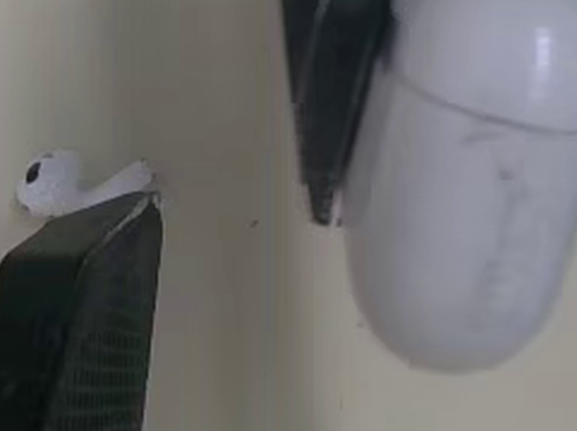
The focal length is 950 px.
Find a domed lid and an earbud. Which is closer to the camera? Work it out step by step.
Domed lid: at (511, 32), depth: about 7.7 cm
Earbud: at (49, 190), depth: about 21.2 cm
Comparison: 7.7 < 21.2
Closer: domed lid
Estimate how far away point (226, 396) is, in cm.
20.2
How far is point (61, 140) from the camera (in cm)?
22.8
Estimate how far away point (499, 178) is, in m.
0.076
